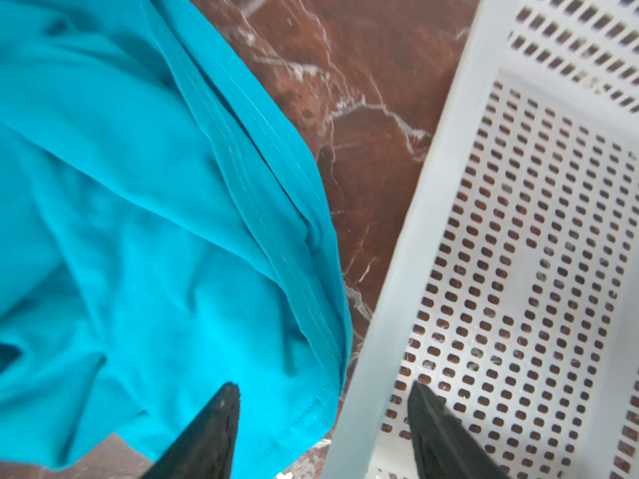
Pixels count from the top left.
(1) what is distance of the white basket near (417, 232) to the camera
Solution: ~8.8 cm
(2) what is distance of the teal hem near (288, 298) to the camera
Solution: ~14.7 cm
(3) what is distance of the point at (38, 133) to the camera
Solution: ~11.5 cm
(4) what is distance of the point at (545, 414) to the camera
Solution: ~20.3 cm
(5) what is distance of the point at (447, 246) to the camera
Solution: ~19.9 cm
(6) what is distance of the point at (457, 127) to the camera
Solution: ~9.1 cm
